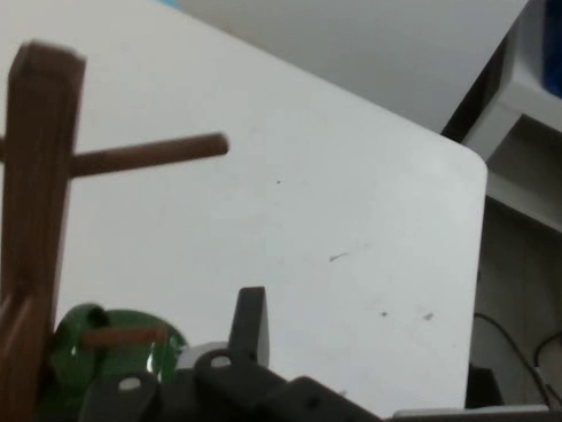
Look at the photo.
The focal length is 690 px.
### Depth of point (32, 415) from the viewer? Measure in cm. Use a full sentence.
The z-distance from the camera to point (32, 415) is 40.3 cm.

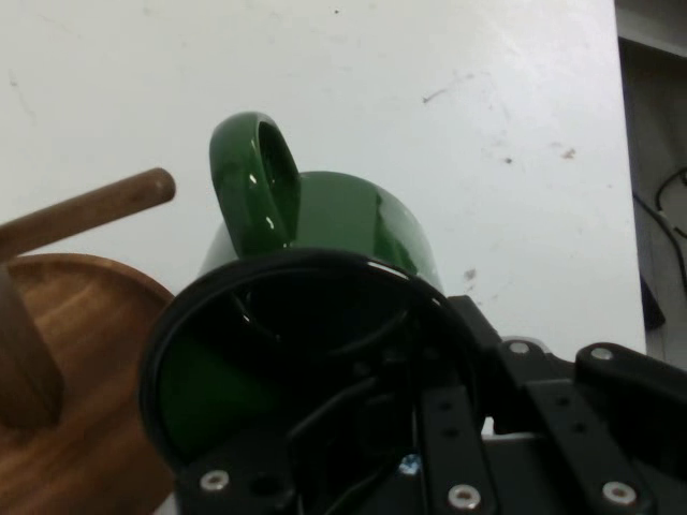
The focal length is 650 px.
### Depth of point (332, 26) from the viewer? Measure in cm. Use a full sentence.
The z-distance from the camera to point (332, 26) is 47.5 cm.

